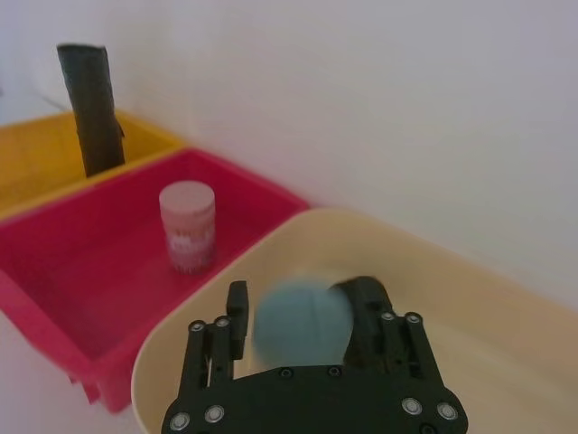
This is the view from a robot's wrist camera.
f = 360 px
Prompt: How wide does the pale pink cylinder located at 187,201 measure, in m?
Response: Roughly 0.044 m.

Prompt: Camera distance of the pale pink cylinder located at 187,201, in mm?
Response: 317 mm, roughly.

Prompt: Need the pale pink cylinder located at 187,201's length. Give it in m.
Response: Approximately 0.088 m.

